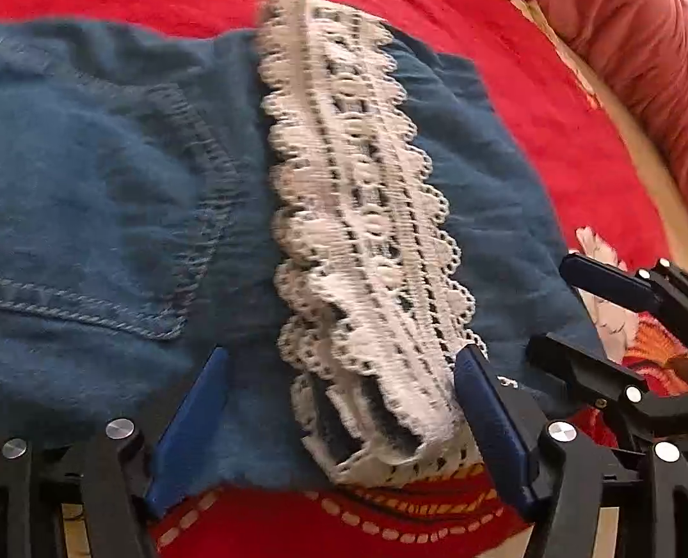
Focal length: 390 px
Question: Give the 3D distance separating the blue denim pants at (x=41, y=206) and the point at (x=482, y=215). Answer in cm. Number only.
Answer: 16.1

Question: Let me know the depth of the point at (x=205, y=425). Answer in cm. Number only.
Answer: 8.7

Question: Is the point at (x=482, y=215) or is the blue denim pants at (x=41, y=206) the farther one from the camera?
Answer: point at (x=482, y=215)

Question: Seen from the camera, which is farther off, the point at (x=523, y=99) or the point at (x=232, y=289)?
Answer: point at (x=523, y=99)

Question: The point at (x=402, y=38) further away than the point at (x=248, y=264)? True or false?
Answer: True

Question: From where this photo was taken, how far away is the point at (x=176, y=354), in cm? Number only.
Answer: 9.5

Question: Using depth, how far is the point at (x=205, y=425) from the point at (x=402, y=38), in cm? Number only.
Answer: 20.5

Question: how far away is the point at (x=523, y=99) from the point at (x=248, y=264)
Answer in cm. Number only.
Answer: 31.4

